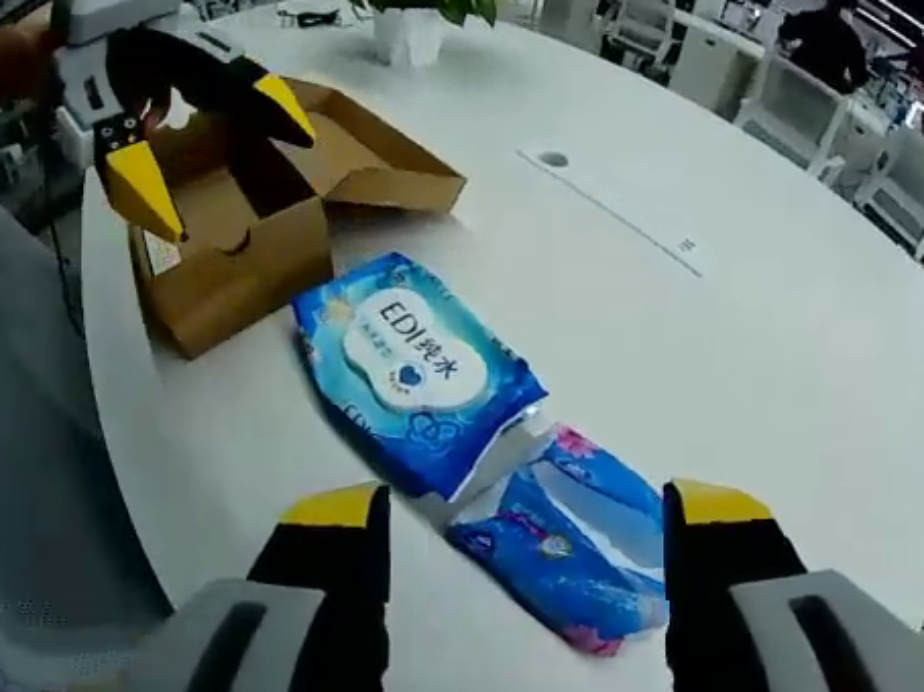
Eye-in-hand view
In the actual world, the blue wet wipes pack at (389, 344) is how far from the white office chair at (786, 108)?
79.4 inches
